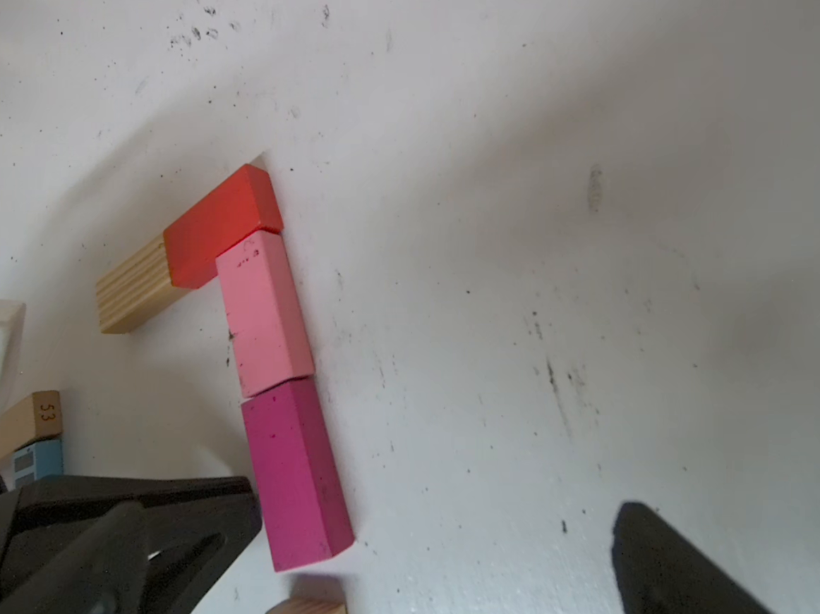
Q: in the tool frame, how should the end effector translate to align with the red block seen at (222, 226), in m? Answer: 0.069 m left and 0.007 m up.
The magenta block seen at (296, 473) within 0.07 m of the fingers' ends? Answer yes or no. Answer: No.
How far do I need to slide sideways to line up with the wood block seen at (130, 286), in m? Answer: 0.127 m left.
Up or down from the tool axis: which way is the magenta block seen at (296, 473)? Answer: Down.
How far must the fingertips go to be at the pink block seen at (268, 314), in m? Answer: 0.115 m.
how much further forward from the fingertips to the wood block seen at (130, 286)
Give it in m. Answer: 0.154 m.
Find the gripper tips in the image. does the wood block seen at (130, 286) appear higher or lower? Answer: Higher.
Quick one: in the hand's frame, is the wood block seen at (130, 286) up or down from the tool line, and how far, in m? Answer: 0.031 m down.
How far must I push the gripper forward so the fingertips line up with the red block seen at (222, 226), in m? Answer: 0.138 m.
